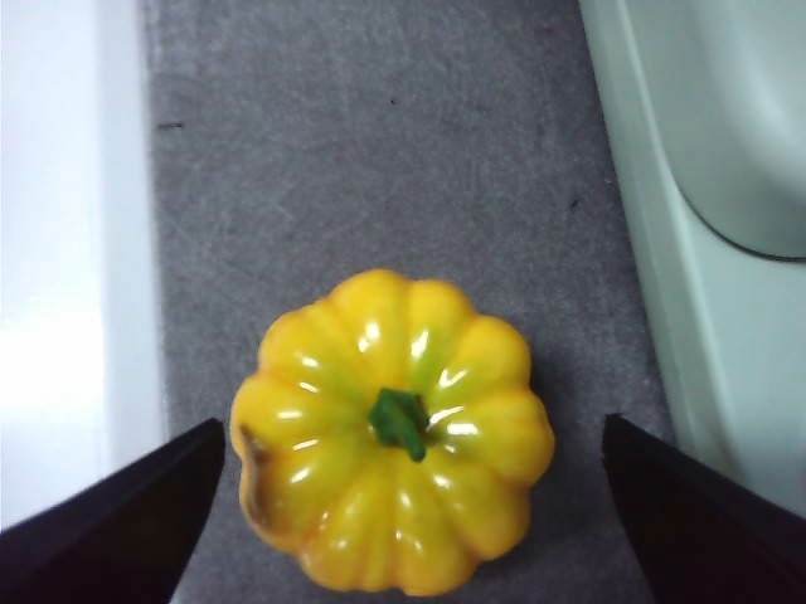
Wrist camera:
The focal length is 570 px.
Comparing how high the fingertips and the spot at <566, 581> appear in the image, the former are higher.
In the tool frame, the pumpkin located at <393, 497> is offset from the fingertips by 0.5 centimeters to the left, 0.5 centimeters down and 1.3 centimeters back.
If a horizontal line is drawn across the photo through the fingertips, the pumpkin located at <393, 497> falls below it.
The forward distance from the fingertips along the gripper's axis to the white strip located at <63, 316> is 6.7 centimeters.
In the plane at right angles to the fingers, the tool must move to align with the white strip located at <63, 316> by 11.4 centimeters to the left and 0.0 centimeters up.
